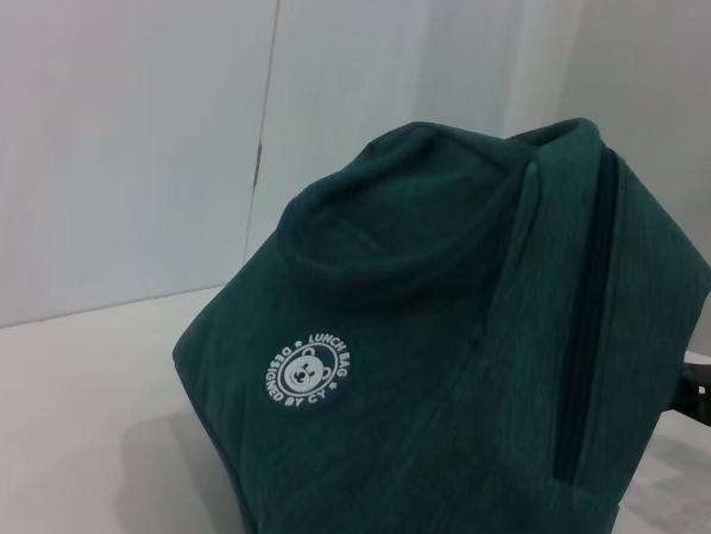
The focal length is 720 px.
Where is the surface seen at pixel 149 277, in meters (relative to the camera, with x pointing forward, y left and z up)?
(0.629, 0.179, -0.009)

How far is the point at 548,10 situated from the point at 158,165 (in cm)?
93.1

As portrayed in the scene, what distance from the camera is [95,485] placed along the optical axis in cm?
35.5

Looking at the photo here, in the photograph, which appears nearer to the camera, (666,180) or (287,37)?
(287,37)

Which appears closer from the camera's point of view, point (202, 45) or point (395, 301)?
point (395, 301)

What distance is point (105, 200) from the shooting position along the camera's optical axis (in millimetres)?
564

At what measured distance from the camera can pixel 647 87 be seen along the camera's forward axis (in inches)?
56.39

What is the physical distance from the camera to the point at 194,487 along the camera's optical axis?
0.370m

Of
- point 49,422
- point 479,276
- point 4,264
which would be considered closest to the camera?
point 479,276

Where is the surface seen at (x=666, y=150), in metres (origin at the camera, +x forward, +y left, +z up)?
(1.437, -0.606, 0.228)

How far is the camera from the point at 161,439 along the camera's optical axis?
0.411 metres

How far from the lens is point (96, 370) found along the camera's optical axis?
1.585 feet

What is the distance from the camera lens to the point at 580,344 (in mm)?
287

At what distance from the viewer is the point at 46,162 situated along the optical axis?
20.11 inches

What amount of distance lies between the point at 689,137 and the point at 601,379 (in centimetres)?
129.8

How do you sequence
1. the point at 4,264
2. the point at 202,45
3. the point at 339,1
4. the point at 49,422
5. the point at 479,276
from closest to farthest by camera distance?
the point at 479,276, the point at 49,422, the point at 4,264, the point at 202,45, the point at 339,1

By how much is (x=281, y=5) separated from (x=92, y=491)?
1.588ft

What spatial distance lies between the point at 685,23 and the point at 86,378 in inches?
52.59

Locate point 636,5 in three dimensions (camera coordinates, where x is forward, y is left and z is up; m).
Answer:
(1.418, -0.540, 0.504)

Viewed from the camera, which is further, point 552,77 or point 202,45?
point 552,77

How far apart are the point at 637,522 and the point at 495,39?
0.845 meters

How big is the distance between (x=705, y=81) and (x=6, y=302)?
1.327m

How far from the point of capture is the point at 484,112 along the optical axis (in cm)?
117.2
